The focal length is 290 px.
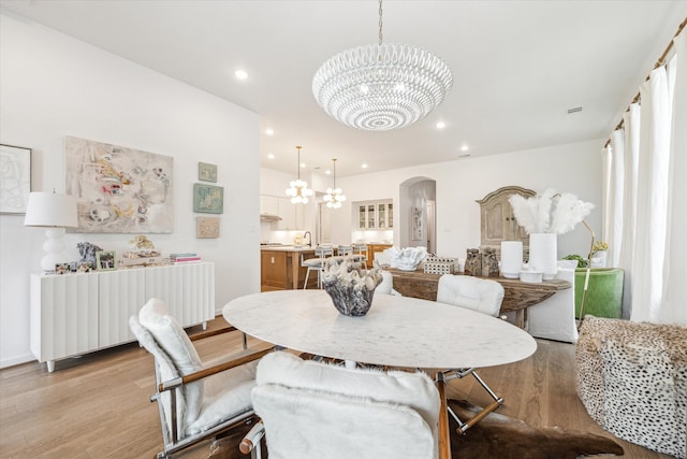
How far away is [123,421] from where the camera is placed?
5.83ft

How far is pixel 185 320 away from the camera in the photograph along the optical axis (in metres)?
3.19

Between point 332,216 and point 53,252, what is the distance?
7.24 m

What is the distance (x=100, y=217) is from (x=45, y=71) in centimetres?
135

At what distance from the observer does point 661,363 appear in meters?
1.52

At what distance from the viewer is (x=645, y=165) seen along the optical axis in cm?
255

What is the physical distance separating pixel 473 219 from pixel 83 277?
275 inches

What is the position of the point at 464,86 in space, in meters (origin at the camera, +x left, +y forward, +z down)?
(-1.48, 3.61, -1.75)

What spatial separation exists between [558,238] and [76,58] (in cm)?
782

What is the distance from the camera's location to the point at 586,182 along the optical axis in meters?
5.79

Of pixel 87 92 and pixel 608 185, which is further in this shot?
pixel 608 185

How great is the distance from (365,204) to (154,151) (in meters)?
6.31

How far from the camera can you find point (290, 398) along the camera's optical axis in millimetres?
680

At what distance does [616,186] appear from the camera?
13.0ft

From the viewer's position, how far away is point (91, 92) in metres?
2.88

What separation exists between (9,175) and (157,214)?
1147 millimetres

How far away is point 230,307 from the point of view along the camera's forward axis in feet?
5.87

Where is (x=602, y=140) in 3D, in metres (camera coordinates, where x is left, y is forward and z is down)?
(-4.98, 5.64, -1.71)

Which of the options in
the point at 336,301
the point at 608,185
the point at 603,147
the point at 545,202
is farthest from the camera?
the point at 603,147

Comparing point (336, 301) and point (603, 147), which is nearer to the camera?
point (336, 301)

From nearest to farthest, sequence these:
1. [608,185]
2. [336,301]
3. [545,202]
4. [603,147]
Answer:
1. [336,301]
2. [545,202]
3. [608,185]
4. [603,147]

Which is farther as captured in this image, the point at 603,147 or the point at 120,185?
the point at 603,147

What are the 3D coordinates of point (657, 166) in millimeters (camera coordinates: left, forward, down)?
(-2556, 2393, -516)
